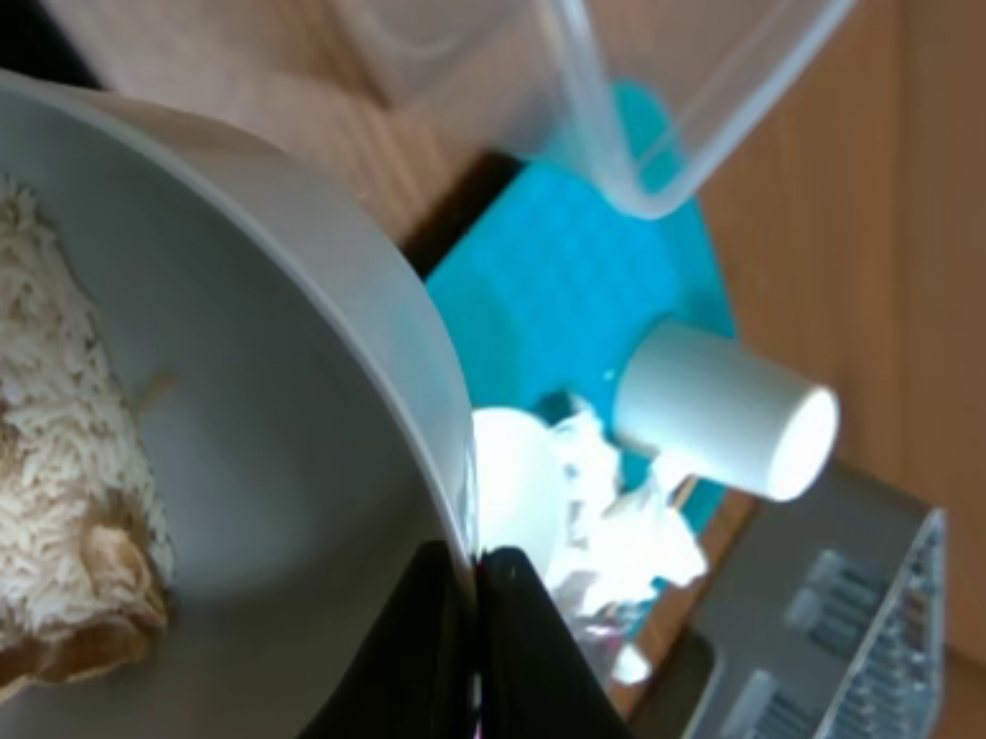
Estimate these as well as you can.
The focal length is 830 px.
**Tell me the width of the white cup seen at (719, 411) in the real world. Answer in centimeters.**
6.0

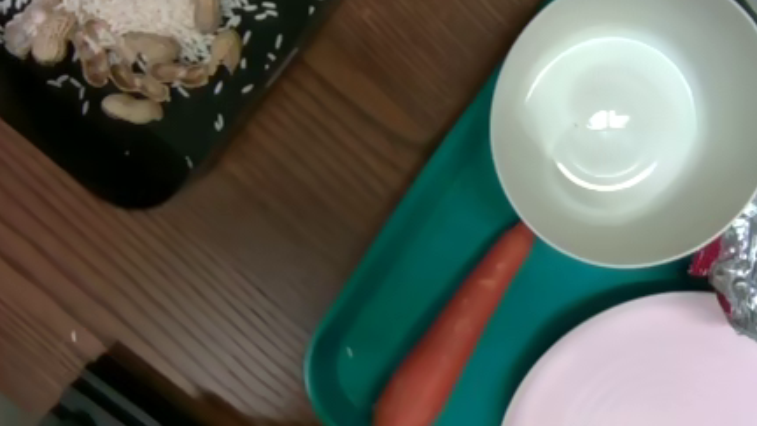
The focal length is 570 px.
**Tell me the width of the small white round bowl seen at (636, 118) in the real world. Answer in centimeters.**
11.8

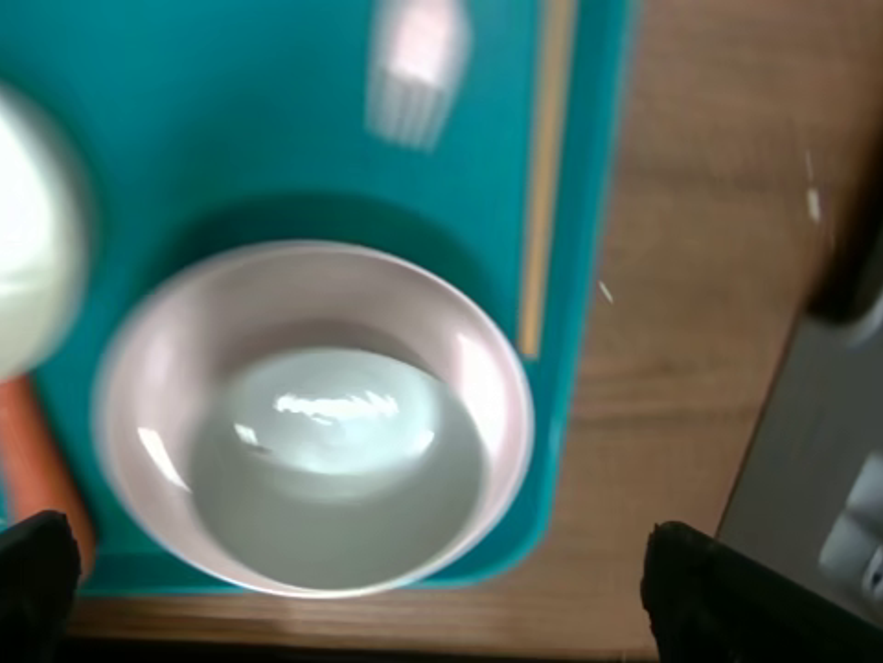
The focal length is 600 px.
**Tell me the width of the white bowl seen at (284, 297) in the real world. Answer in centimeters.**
18.6

